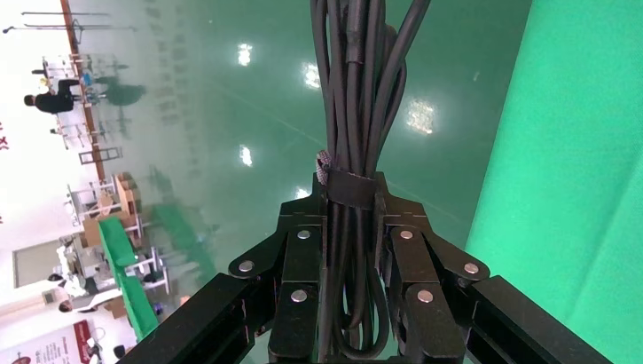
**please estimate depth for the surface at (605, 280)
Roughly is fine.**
Roughly 33 centimetres.

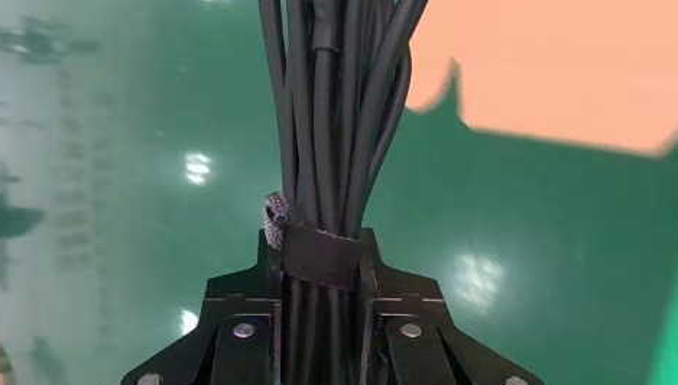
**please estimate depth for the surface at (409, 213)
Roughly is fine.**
Roughly 56 centimetres.

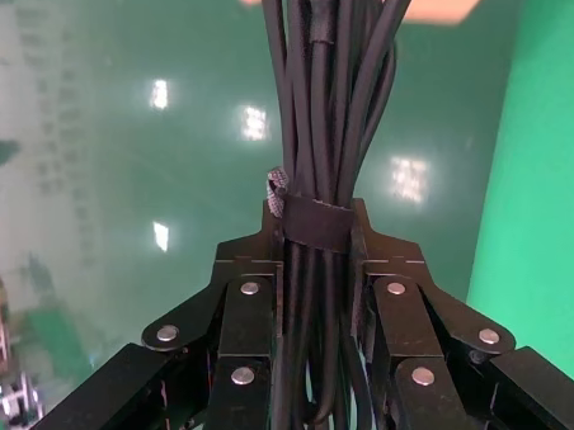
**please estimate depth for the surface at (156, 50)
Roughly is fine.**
Roughly 63 centimetres.

